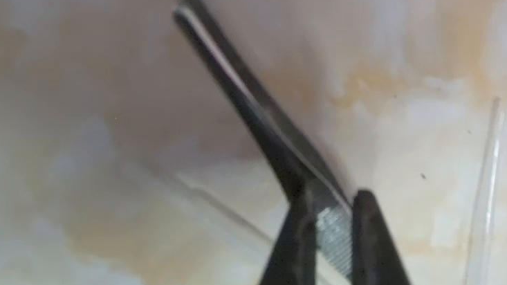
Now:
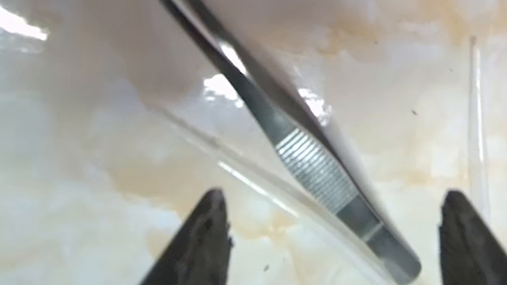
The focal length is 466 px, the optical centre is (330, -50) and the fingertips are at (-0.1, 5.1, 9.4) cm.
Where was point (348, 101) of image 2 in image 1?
[356, 159]
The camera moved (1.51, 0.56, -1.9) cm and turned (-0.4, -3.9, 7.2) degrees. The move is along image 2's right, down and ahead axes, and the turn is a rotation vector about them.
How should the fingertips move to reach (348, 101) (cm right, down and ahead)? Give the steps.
In image 1: (356, 159)
Lens distortion: small
Corrected for the turn = (356, 159) rotated by (0.4, 3.9, -7.2) degrees = (414, 150)
Disparity in x = 414 − 348 = 66 px
Pixels from centre = 414 − 330 = 84 px
Depth = (focal length × move right − pixels from centre × move ahead) ÷ disparity = (466 × 1.51 − 84 × (-1.9)) ÷ 66 = (703.66 − (-159.6)) ÷ 66 = 863.26 ÷ 66 = 13.1 cm
Right of the camera ≈ 0.5 cm
Down from the camera ≈ 4.0 cm
From the fingertips = (right, down, depth) − fingertips = (0.5, 4.0, 13.1) − (-0.1, 5.1, 9.4) = (0.6, -1.1, 3.7) cm
Between the fingers? no
